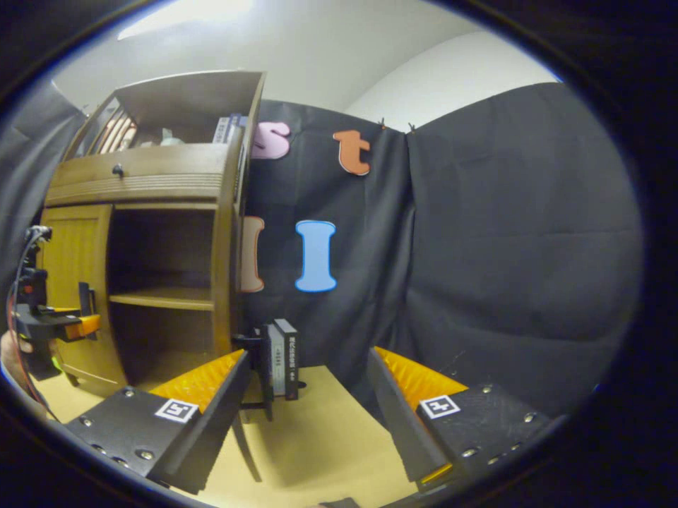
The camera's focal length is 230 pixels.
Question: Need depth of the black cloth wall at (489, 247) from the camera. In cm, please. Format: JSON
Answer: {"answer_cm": 66}

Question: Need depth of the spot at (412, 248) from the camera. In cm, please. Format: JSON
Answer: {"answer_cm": 98}

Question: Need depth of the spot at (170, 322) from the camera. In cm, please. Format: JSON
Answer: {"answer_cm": 60}

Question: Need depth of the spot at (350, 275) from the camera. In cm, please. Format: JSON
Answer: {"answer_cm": 87}

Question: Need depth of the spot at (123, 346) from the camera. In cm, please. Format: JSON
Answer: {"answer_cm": 46}

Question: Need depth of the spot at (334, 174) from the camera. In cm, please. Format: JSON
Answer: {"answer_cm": 89}

